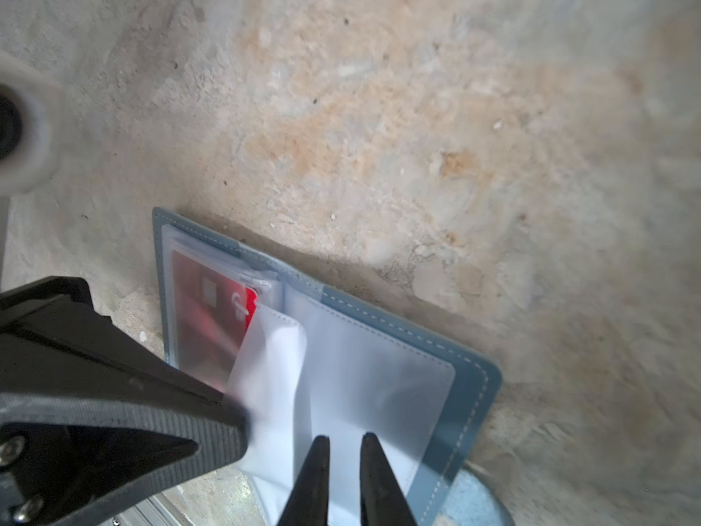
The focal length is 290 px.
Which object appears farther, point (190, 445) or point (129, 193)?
point (129, 193)

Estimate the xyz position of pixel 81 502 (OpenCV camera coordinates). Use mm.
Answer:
(-86, 71, 86)

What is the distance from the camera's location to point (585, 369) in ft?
0.253

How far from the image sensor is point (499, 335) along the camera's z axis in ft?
0.280

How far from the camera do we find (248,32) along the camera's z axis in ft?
0.354

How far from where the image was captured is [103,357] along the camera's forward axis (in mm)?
90

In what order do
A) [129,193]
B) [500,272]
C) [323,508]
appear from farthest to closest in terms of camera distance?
[129,193], [500,272], [323,508]

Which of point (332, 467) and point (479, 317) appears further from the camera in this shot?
point (332, 467)

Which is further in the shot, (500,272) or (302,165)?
(302,165)

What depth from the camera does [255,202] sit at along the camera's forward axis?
0.394ft

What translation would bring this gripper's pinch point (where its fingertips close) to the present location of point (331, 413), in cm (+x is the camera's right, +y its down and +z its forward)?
(-0.3, -0.3, 1.9)

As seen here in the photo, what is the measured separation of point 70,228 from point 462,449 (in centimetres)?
27.3

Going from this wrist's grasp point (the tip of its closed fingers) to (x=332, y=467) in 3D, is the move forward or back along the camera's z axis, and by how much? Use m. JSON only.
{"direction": "forward", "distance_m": 0.025}

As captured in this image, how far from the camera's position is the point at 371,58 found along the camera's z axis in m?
0.090

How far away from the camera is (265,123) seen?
0.111m

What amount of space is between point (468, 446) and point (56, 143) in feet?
0.509

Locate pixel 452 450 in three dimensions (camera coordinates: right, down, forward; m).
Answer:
(0.033, 0.057, 0.093)

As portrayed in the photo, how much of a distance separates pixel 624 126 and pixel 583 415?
0.218ft

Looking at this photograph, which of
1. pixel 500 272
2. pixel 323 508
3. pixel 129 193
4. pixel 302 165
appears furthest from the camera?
pixel 129 193

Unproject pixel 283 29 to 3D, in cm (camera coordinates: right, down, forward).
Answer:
(-2.2, -7.1, 10.1)

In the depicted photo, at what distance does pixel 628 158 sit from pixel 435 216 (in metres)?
0.042

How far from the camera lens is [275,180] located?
4.47 inches

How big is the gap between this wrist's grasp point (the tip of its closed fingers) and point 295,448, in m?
0.018

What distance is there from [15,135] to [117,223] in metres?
0.102

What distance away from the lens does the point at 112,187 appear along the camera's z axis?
16.8 cm

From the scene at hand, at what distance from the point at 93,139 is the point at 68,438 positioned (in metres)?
0.151

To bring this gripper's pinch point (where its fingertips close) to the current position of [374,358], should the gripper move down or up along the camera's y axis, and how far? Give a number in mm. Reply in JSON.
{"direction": "up", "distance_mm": 26}
